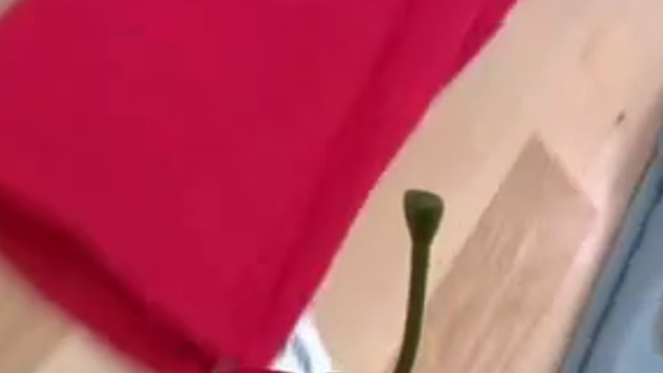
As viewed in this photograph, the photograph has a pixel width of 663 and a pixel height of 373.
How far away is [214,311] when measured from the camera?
203mm

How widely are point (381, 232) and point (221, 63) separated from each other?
0.264 ft

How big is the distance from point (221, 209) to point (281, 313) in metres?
0.035

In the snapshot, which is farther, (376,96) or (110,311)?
(376,96)

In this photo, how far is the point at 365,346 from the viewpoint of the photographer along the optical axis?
0.247 m

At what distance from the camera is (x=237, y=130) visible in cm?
22.7

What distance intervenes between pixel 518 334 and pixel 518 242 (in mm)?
36

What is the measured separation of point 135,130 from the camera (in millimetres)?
205

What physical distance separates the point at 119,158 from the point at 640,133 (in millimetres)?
263

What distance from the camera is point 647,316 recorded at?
329 mm

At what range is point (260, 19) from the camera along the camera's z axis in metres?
0.246

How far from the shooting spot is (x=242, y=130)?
228mm

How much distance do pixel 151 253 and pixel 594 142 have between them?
0.225m

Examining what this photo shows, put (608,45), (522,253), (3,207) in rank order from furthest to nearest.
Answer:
1. (608,45)
2. (522,253)
3. (3,207)

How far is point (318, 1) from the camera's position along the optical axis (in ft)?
0.867

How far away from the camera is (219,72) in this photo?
9.04 inches

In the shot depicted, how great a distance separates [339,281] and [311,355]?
2.8cm

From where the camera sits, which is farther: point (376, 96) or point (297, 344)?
point (376, 96)

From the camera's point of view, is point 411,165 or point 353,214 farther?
point 411,165

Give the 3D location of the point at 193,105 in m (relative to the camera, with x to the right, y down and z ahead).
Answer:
(-0.041, -0.024, 0.220)

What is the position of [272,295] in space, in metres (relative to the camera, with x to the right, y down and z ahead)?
(-0.018, 0.032, 0.218)

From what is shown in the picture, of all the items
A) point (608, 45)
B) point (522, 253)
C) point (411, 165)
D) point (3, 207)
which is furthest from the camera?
point (608, 45)

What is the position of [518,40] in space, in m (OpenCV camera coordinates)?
(0.075, -0.059, 0.340)
